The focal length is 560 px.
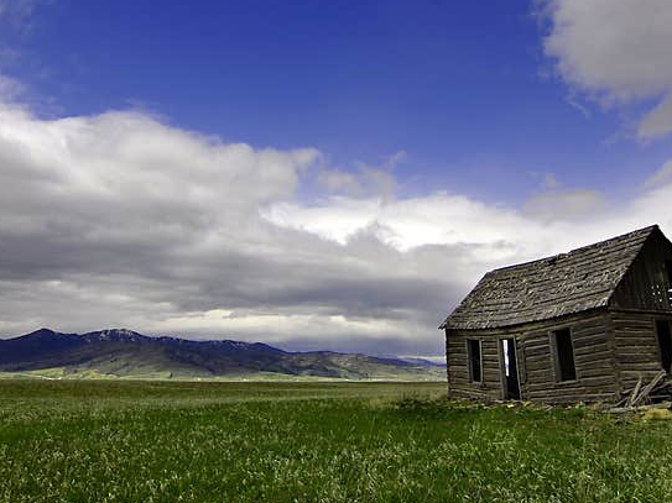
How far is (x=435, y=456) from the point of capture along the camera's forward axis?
1257 centimetres

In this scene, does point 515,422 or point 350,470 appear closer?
point 350,470

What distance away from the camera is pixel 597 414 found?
2413 cm

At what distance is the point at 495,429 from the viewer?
1843cm

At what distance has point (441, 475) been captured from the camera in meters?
10.4

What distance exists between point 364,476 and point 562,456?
463 centimetres

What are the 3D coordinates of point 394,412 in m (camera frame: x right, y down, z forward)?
(2.67, 7.03, 25.24)

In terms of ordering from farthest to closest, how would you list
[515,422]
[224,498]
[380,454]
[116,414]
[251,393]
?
[251,393]
[116,414]
[515,422]
[380,454]
[224,498]

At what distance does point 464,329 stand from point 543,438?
72.7ft

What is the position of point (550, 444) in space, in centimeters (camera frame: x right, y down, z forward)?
(552, 493, 1442)

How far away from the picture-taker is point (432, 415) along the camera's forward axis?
2416 cm

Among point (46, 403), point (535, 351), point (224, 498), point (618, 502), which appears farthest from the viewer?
point (46, 403)

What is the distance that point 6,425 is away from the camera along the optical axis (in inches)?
867

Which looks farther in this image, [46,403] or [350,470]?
[46,403]

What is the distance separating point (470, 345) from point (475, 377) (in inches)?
81.9

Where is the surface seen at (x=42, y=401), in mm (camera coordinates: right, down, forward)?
(-20972, 10709, 44110)

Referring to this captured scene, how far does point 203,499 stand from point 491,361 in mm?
28592

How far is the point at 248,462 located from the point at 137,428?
897 centimetres

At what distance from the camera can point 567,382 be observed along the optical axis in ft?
98.1

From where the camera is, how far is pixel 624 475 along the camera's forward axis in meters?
9.43

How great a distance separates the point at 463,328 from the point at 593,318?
34.7 feet

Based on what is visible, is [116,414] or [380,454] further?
[116,414]

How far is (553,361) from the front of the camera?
101 feet
